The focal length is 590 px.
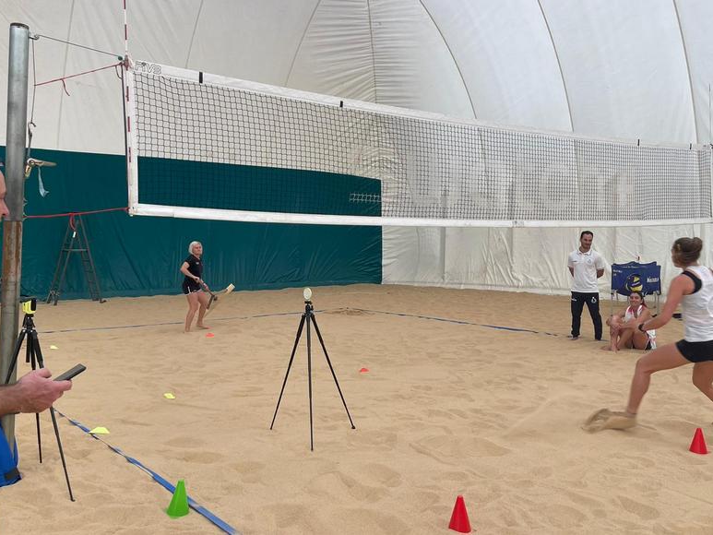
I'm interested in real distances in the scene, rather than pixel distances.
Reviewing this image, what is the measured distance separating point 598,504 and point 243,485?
194cm

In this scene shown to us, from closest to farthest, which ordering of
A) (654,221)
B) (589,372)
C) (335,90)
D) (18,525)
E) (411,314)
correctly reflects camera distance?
(18,525) → (589,372) → (654,221) → (411,314) → (335,90)

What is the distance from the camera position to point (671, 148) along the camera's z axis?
318 inches

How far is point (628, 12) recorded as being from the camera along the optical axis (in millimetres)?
12204

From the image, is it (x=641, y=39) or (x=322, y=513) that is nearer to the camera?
(x=322, y=513)

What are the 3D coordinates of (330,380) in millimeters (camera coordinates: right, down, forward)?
(-264, 1145, 5983)

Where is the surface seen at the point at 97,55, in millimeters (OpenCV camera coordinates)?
(-5998, -4897, 13467)

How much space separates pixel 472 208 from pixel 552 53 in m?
8.36

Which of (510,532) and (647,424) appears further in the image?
(647,424)

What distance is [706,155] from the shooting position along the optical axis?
26.9 ft

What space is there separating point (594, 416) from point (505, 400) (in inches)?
35.1

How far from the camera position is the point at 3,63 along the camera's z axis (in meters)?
12.5

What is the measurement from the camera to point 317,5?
15661 millimetres

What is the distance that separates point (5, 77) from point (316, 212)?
26.2 feet

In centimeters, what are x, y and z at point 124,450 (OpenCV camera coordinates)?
(-154, 122, 389)

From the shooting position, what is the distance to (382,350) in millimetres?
7735

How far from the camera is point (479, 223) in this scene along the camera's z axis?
6276mm

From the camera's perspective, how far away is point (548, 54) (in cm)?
1388

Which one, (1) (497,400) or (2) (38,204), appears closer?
(1) (497,400)

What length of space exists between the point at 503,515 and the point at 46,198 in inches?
509

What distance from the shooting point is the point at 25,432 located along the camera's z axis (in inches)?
167

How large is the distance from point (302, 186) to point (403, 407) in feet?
41.5

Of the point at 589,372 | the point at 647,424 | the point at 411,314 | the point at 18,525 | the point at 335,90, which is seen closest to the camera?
the point at 18,525
